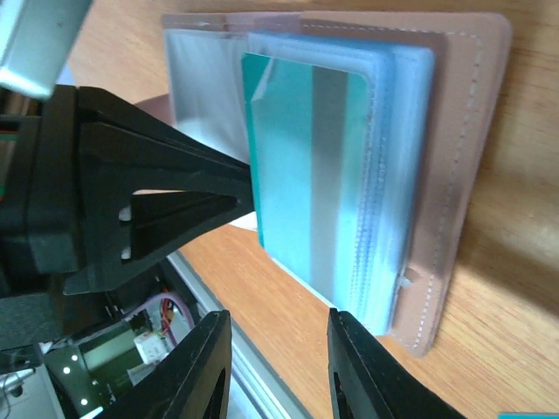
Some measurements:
(1) What's the distance from my viewpoint to the spot at pixel <18, 201>?
Solution: 79 millimeters
(2) Work out how far the spot at pixel <251, 41> is from the camera's viewpoint.
Solution: 113 millimeters
(3) Estimate the camera's range to the spot at pixel <12, 159>.
Solution: 87 millimeters
(4) Taking the spot at pixel <529, 169> as the reference, how far behind it is the spot at pixel <470, 367> in depth?
Solution: 34 millimeters
(5) Going by depth from the camera, is the spot at pixel <323, 280> the nearer one relative to the spot at pixel <522, 265>? Return a boolean.
Solution: false
(6) distance from the spot at pixel <522, 265> to the spot at pixel <18, 201>?
Solution: 120 millimeters
